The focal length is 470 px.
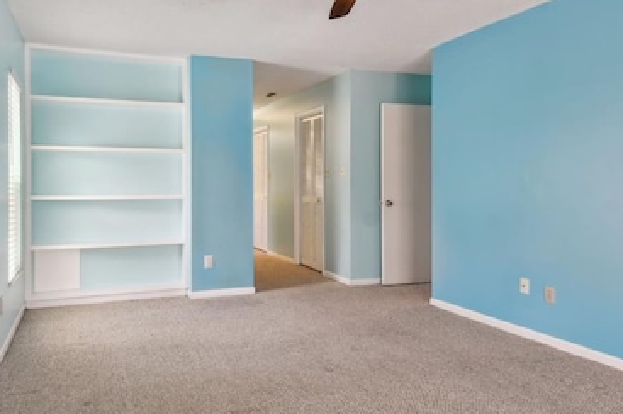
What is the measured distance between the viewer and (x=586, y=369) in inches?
130

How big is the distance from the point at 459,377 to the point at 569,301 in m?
1.10

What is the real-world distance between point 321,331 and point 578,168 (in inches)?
85.1

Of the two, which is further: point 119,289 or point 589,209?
point 119,289

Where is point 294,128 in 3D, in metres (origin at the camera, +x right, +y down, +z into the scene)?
(-0.28, -1.14, 6.76)

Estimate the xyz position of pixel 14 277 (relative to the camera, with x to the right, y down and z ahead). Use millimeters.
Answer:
(-2356, 559, 3478)

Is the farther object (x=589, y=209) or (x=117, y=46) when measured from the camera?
(x=117, y=46)

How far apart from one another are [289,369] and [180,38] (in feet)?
9.48

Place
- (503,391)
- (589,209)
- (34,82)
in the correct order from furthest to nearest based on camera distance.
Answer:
(34,82), (589,209), (503,391)

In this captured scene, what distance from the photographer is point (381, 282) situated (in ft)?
18.4

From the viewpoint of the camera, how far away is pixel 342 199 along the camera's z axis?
5.64 metres

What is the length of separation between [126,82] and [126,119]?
0.39m

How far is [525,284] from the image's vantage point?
154 inches

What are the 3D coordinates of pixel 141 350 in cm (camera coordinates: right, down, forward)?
(-120, 100, 323)

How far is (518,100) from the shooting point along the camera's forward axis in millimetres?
3893

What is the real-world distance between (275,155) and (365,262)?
2.71 meters

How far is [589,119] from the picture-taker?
3417 millimetres

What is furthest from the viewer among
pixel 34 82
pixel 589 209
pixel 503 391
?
pixel 34 82

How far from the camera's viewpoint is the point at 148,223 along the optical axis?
15.5 ft

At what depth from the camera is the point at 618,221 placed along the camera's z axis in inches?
130

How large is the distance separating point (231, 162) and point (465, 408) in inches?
124

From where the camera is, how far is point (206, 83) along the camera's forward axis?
15.4ft

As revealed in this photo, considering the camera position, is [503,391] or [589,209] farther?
[589,209]
